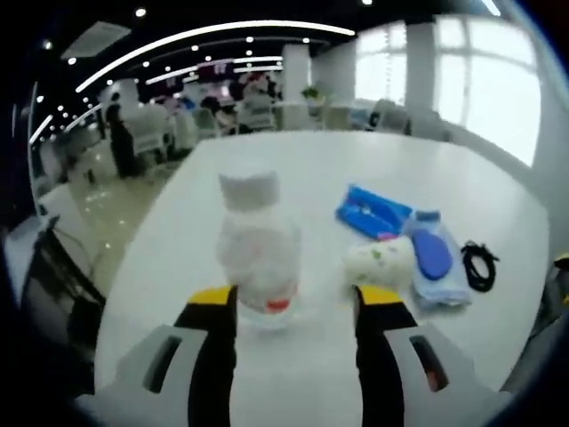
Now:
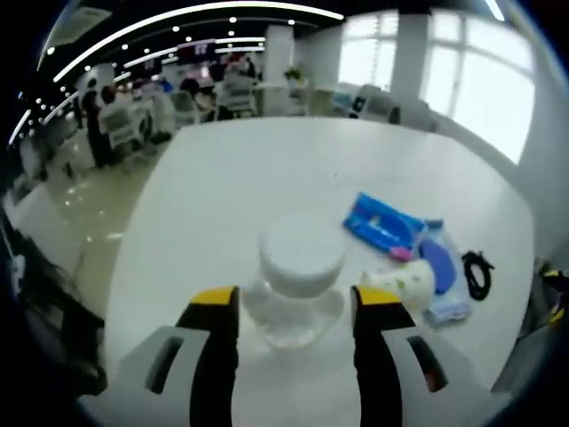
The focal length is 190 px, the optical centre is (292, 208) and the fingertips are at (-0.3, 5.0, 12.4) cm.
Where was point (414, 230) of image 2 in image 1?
[402, 216]
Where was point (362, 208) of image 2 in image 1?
[352, 198]
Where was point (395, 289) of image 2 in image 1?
[371, 259]
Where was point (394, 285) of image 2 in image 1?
[370, 255]
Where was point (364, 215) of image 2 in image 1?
[356, 205]
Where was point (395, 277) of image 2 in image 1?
[371, 248]
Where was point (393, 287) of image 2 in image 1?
[369, 258]
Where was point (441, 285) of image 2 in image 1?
[432, 270]
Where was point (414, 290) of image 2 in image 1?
[392, 260]
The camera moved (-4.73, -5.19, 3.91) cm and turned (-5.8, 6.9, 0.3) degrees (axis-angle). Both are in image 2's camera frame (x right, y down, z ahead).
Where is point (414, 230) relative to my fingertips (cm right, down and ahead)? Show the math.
Match in image 1: (402, 216)
Lens distortion: too large to triangulate
Depth ≈ 25.6 cm
Right of the camera ≈ 19.5 cm
Down from the camera ≈ 3.6 cm
Offset = (right, down, depth) − fingertips = (19.5, 3.6, 25.6) − (-0.3, 5.0, 12.4) = (19.8, -1.4, 13.2) cm
Between the fingers? no
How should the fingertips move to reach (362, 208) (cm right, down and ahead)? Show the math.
Match in image 1: (352, 198)
Lens distortion: small
With the camera's turn undone = (352, 198) rotated by (5.8, -6.9, -0.3) degrees = (328, 179)
Shift in x = 328 − 362 = -34 px
Pixels from centre = 328 − 292 = 36 px
Depth = (focal length × move right − pixels from centre × move ahead) / shift = (190 × (-4.73) − 36 × 3.91) / (-34) = (-898.7 − 140.76) / (-34) = -1039.46 / (-34) = 30.6 cm
Right of the camera ≈ 11.8 cm
Down from the camera ≈ 0.0 cm
Offset = (right, down, depth) − fingertips = (11.8, 0.0, 30.6) − (-0.3, 5.0, 12.4) = (12.1, -5.0, 18.2) cm
Between the fingers? no
